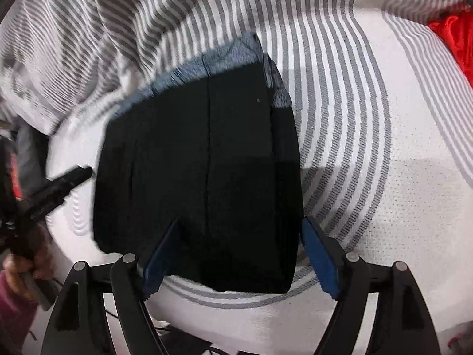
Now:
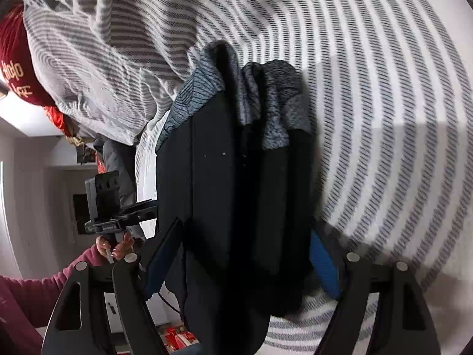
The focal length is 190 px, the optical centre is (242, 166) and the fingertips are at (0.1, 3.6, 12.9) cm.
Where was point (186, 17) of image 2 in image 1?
[185, 3]
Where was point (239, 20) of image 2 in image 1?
[230, 24]
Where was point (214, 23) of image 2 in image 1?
[205, 18]
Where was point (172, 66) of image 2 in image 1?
[141, 44]
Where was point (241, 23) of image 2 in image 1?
[230, 26]
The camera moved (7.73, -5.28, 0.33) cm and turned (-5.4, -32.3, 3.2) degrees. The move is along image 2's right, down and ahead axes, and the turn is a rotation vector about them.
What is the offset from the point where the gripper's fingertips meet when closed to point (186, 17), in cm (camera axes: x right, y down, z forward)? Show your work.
In image 1: (185, 3)
Lens distortion: too large to triangulate
Estimated depth ≈ 16.5 cm
Right of the camera ≈ -6.6 cm
Down from the camera ≈ -17.7 cm
Offset = (right, down, depth) - fingertips = (-6.6, -17.7, 16.5) - (0.1, 3.6, 12.9) = (-6.7, -21.3, 3.6) cm
If I closed now, would that point be between the fingertips? no
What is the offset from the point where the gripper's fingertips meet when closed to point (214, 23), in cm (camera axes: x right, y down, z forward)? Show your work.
In image 1: (205, 18)
Lens distortion: too large to triangulate
Estimated depth ≈ 17.1 cm
Right of the camera ≈ -3.2 cm
Down from the camera ≈ -16.6 cm
Offset = (right, down, depth) - fingertips = (-3.2, -16.6, 17.1) - (0.1, 3.6, 12.9) = (-3.3, -20.2, 4.2) cm
If I closed now, would that point be between the fingertips? no
